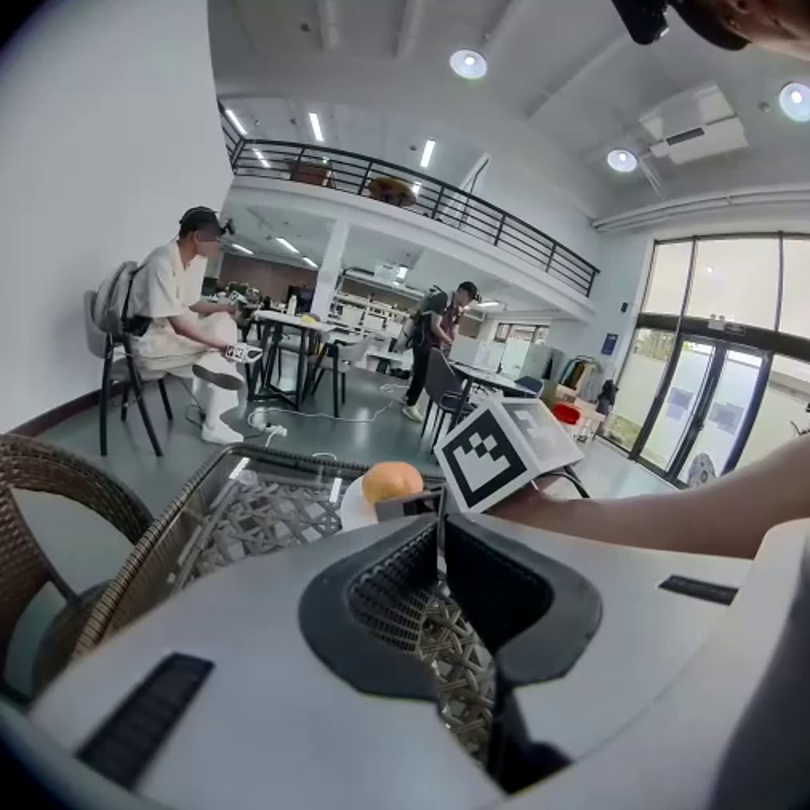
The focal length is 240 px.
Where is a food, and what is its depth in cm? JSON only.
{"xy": [388, 481], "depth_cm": 27.1}
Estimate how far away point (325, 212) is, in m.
2.908
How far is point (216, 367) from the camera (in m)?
0.904
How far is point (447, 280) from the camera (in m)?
5.384
